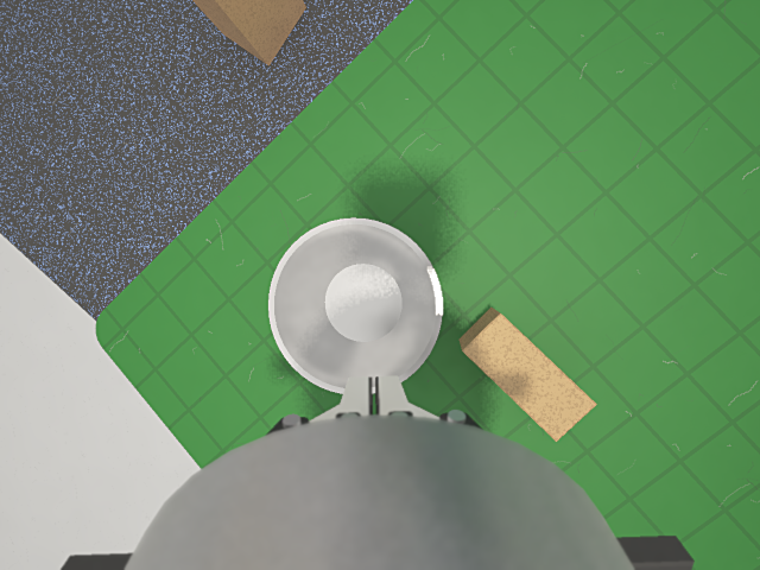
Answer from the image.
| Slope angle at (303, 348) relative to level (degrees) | 60 |
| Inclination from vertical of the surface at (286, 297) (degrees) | 29 |
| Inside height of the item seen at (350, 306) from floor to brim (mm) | 30 |
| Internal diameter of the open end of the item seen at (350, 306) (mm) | 87 |
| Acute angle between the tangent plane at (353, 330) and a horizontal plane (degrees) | 0 |
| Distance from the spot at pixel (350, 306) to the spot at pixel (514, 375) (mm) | 101 |
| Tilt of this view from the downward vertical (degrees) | 8 |
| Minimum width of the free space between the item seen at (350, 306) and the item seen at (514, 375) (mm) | 14 |
